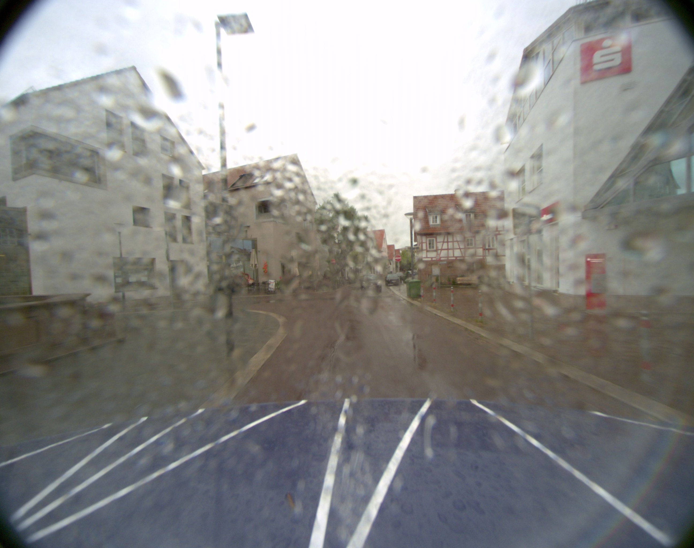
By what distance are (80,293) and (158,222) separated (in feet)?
21.7

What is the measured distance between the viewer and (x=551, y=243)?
969 centimetres

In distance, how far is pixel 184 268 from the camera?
20.1 metres

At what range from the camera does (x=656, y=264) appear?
7308 millimetres

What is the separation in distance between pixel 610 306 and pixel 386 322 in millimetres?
7048

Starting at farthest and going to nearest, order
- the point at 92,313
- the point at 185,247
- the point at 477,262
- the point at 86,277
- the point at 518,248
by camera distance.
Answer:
the point at 477,262 → the point at 185,247 → the point at 86,277 → the point at 518,248 → the point at 92,313

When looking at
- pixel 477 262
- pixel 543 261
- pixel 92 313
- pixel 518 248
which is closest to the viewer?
pixel 92 313

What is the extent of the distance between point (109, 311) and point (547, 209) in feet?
52.4

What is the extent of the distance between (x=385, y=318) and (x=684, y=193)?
8.35 m

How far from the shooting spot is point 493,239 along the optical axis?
31227 mm

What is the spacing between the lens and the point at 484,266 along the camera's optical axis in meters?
25.3

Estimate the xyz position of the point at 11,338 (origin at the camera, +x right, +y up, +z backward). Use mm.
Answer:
(-6097, -1110, -4411)

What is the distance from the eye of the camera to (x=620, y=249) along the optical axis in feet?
24.8

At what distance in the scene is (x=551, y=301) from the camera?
31.7ft

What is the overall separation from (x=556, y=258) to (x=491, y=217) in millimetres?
18676

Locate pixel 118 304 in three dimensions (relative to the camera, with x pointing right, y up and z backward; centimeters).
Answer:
(-1503, -184, -1595)

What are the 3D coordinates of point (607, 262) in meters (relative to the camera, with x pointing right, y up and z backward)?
(8.13, 0.45, -7.64)

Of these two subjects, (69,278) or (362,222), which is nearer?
(69,278)

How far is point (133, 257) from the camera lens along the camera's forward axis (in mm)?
16806

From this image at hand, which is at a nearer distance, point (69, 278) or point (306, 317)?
point (306, 317)

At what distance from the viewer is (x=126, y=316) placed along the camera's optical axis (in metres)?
10.4

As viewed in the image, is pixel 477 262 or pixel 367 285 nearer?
pixel 367 285

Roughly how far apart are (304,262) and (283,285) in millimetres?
11620
